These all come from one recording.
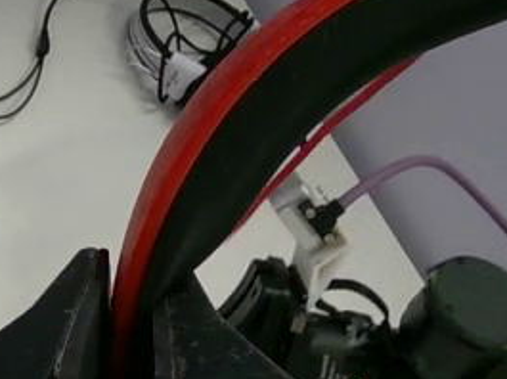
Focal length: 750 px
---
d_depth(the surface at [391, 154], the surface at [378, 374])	17.0 inches.
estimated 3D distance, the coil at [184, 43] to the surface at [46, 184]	8.4 inches.
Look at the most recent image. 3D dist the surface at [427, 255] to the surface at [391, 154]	5.0 inches.
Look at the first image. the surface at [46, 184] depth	24.3 inches.
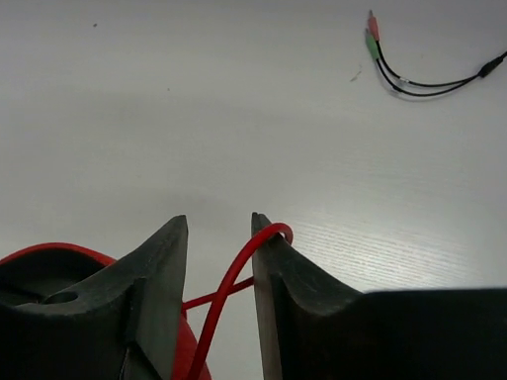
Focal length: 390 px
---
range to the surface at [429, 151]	15.8 inches.
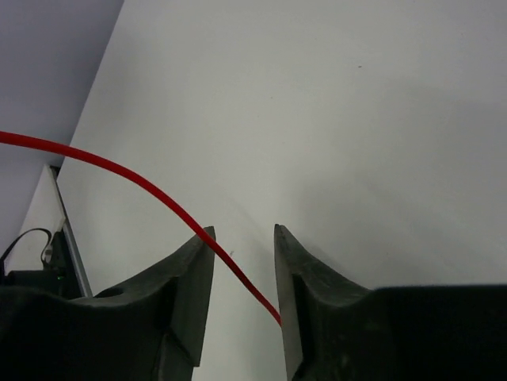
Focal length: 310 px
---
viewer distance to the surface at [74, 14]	19.5 inches.
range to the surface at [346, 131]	7.0 inches.
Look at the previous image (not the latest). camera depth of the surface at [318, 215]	15.0 inches.
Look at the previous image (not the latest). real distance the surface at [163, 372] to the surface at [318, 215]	11.6 inches.
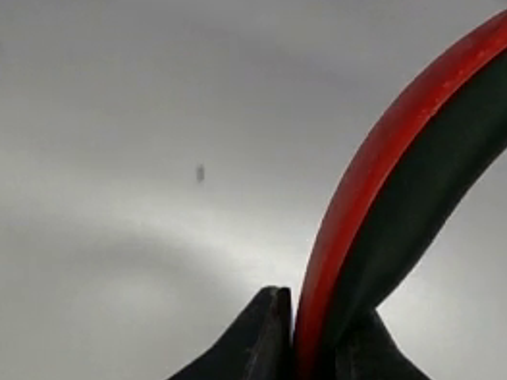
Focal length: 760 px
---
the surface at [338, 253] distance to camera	4.4 inches.
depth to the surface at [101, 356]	13.8 inches.
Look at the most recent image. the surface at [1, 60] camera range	14.1 inches.
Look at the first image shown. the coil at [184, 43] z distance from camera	29.0 inches.
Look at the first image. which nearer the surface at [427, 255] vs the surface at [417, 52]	The surface at [417, 52].
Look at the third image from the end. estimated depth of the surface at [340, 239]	14.6 inches.
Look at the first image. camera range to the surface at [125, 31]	29.4 inches.
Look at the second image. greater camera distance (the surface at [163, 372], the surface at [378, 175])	The surface at [378, 175].
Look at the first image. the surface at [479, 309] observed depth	16.4 inches.
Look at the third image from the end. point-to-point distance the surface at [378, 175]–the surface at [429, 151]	2.3 inches.
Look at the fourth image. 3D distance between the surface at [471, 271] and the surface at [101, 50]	9.1 inches.
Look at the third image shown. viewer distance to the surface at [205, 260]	4.9 inches.
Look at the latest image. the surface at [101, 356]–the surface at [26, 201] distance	3.0 inches.
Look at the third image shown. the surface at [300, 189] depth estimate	7.5 inches.
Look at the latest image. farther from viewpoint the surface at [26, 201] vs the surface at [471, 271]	The surface at [471, 271].
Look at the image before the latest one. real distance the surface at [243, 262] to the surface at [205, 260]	3.7 inches.
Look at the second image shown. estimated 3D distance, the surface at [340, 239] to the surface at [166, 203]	6.8 inches.
